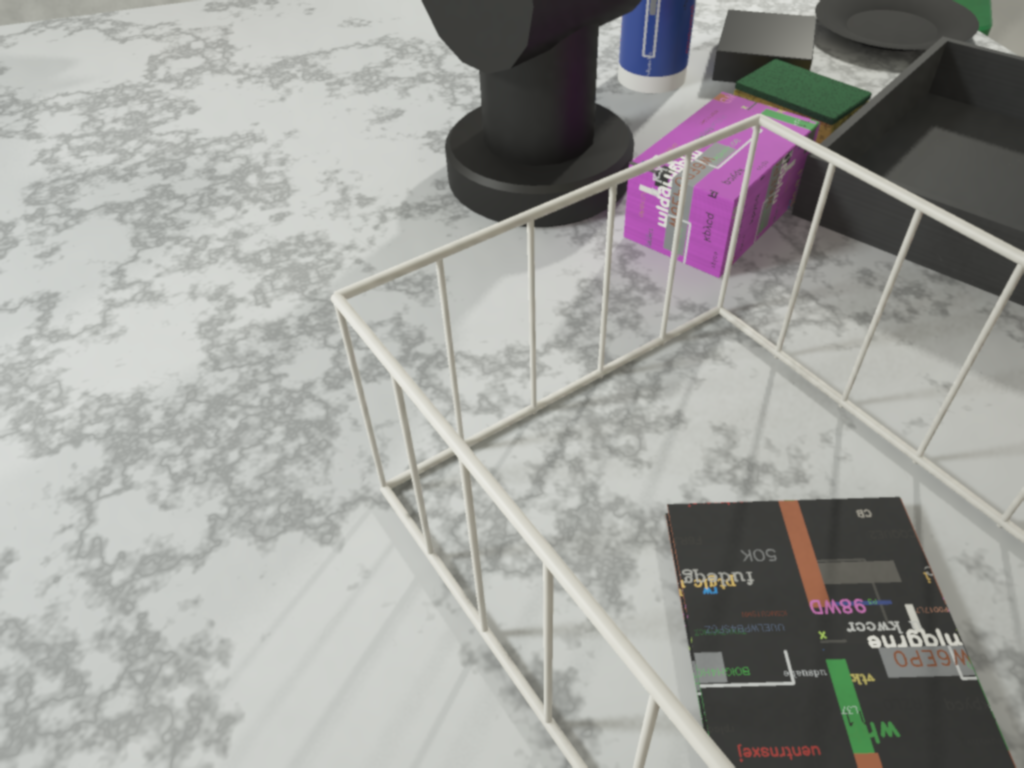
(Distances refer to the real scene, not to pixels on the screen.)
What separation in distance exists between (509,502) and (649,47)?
0.56 metres

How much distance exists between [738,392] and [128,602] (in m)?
0.34

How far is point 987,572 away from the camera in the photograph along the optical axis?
14.83 inches

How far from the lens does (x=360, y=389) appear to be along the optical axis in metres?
0.36

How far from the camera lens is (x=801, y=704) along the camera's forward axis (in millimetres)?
328

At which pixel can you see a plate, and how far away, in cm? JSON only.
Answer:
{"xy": [898, 22], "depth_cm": 79.0}

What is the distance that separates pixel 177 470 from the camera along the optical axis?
43.5 centimetres

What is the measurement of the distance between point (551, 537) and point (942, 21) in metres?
0.70

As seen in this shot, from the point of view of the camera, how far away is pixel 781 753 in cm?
31.5

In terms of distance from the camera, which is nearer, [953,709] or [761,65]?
[953,709]

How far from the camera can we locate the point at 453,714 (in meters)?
0.34

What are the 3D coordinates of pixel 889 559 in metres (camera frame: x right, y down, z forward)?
(0.177, 0.082, 0.373)

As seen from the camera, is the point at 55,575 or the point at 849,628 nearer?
the point at 849,628

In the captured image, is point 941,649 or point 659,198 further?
point 659,198

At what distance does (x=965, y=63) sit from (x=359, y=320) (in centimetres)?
60.8

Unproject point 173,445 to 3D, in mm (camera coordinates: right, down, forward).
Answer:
(-190, 35, 447)

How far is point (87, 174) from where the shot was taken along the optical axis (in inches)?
25.57

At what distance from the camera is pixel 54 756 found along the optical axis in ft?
1.09
